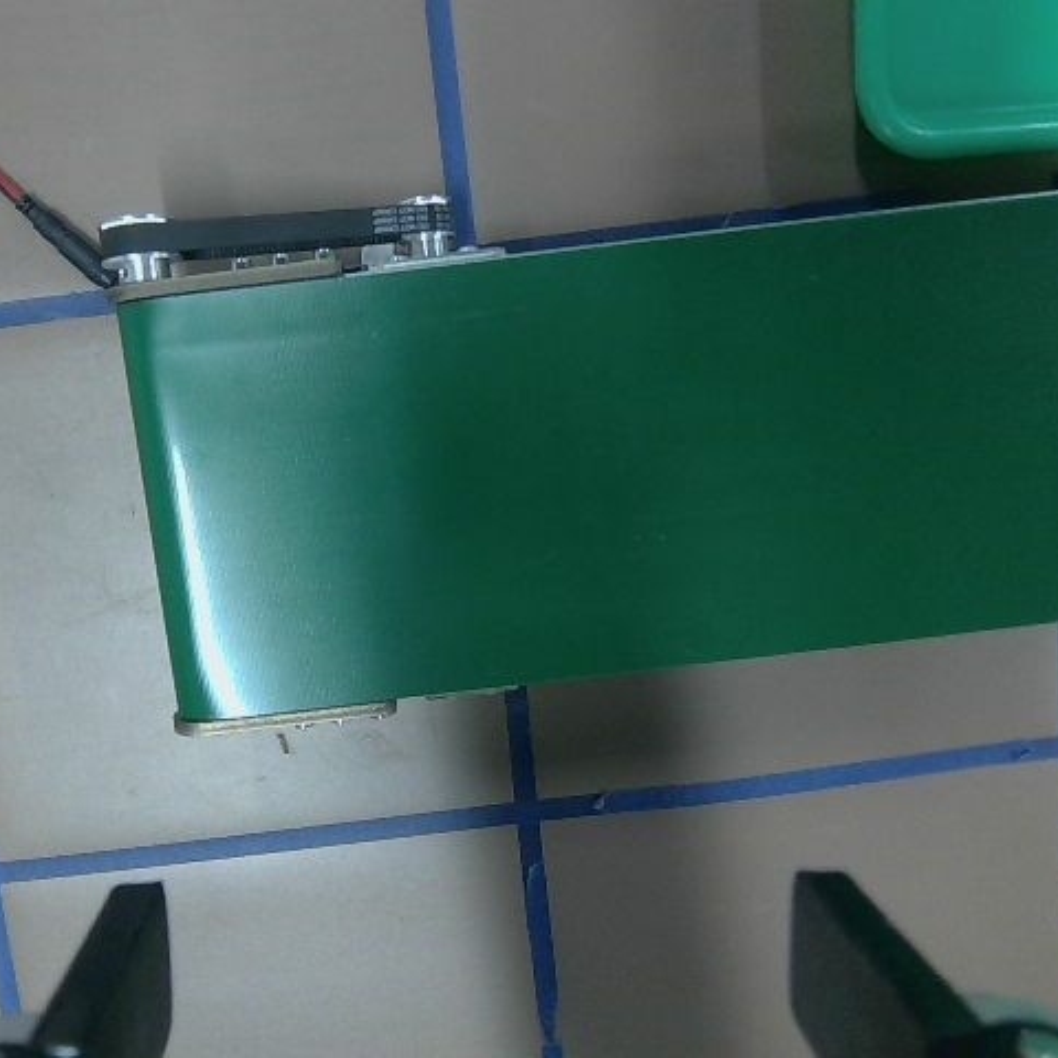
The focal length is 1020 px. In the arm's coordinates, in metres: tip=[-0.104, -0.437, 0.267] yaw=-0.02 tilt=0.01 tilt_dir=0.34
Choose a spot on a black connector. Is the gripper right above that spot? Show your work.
Black connector: at (73, 247)
Going straight down, the gripper lands at: (424, 634)
Gap right in the image ≈ -0.135 m
Gap up in the image ≈ 0.146 m
Image right, in the arm's axes = (cos(yaw), sin(yaw)) = (cos(-0.02), sin(-0.02)) = (1.000, -0.020)
Image up, in the arm's axes = (-sin(yaw), cos(yaw)) = (0.020, 1.000)
Move = gap right × image right + gap up × image up = -0.135 × (1.000, -0.020) + 0.146 × (0.020, 1.000) = (-0.132, 0.149) m
Target = tip + move = (-0.104, -0.437) + (-0.132, 0.149) = (-0.236, -0.288) m
Length of the move = √((-0.132)² + 0.149²) = 0.199 m
Lined up (within 0.02 m)? 0.199 ≥ 0.02, so no
